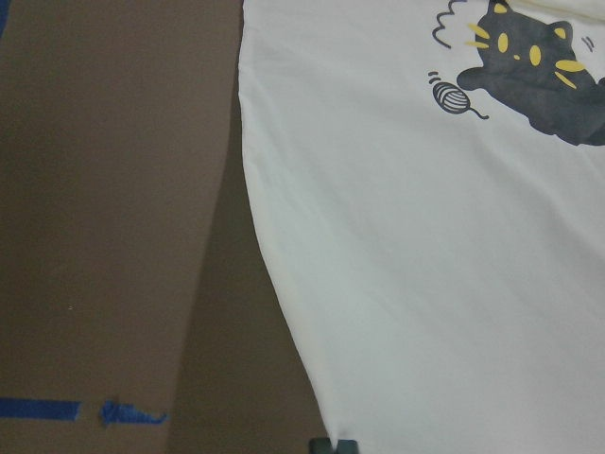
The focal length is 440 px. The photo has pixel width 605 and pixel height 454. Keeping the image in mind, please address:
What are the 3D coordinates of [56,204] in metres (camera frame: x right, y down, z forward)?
(-0.150, -0.015, 0.267)

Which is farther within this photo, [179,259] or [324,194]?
[324,194]

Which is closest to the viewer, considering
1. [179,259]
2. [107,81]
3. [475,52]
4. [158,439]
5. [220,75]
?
[158,439]

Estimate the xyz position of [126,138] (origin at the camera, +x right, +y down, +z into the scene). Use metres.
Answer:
(-0.116, -0.060, 0.289)

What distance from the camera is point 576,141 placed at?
36.5 cm

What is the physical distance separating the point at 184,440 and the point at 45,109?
0.22m

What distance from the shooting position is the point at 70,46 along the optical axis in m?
0.30

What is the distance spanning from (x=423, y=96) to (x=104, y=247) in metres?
0.26

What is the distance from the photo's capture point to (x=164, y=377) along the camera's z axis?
0.832 feet

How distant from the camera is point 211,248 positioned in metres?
0.28

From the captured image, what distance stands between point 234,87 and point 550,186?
0.25 metres

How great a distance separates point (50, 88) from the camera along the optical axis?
28.8 centimetres

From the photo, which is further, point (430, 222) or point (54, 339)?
point (430, 222)

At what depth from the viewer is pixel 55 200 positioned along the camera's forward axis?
26.8 centimetres

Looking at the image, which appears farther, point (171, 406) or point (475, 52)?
point (475, 52)

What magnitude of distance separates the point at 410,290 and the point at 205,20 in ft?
0.81

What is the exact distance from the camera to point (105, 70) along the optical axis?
29.9cm

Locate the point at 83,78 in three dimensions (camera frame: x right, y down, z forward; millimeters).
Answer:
(-147, -101, 294)

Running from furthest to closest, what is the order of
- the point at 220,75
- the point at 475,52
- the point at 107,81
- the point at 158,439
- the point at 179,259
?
1. the point at 475,52
2. the point at 220,75
3. the point at 107,81
4. the point at 179,259
5. the point at 158,439

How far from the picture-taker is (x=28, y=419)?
23.5cm

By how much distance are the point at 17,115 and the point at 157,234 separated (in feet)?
0.39

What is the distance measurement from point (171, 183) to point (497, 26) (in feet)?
1.02

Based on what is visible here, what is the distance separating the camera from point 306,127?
0.32m
